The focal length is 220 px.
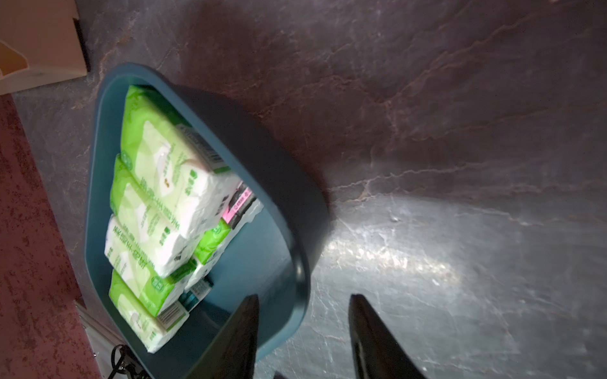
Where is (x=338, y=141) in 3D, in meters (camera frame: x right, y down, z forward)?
(0.022, -0.028, 0.136)

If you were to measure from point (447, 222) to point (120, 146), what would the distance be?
8.36 inches

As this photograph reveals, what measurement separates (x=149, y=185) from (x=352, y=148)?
0.416 feet

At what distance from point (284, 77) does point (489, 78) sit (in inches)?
4.21

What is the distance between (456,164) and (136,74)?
168 mm

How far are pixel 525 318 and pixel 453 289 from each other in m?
0.033

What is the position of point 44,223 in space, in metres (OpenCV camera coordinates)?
(-0.553, 0.068, 0.453)

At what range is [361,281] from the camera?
15.6 cm

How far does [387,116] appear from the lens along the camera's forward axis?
0.121m

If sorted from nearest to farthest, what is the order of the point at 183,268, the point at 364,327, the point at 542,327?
the point at 364,327
the point at 542,327
the point at 183,268

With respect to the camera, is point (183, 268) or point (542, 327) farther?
point (183, 268)

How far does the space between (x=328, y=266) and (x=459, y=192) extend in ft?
0.315

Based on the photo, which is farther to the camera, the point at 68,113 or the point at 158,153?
the point at 68,113

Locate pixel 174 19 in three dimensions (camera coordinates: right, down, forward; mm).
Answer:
(-102, -125, 166)

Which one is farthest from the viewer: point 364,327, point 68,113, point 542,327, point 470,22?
point 68,113

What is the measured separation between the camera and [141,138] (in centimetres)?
12.3

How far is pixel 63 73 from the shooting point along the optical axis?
21.7 cm

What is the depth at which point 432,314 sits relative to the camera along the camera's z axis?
140 mm

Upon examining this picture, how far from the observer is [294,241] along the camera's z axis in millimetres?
88

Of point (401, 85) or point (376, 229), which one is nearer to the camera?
point (401, 85)

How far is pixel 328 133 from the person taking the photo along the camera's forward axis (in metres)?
0.137

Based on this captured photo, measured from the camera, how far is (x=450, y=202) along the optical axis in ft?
0.391

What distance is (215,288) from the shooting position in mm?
232
